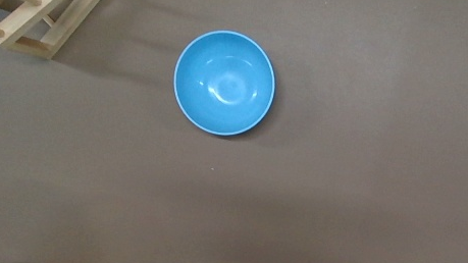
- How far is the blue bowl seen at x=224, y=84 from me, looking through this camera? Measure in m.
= 0.556
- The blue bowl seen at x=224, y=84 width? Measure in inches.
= 5.3
